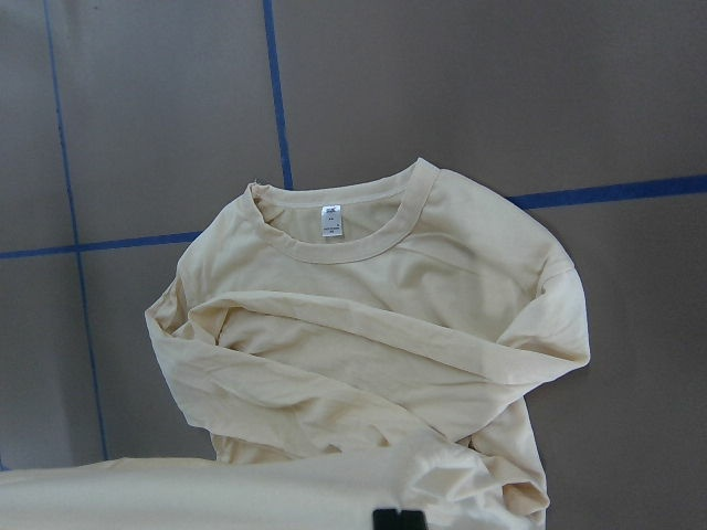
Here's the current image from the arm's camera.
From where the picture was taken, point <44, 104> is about 27.9 inches away.
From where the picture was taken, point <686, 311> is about 11.8 inches away.
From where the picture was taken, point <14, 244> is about 32.0 inches away.
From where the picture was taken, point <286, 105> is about 18.1 inches away.
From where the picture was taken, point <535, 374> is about 12.9 inches away.
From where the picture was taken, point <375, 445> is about 16.5 inches away.
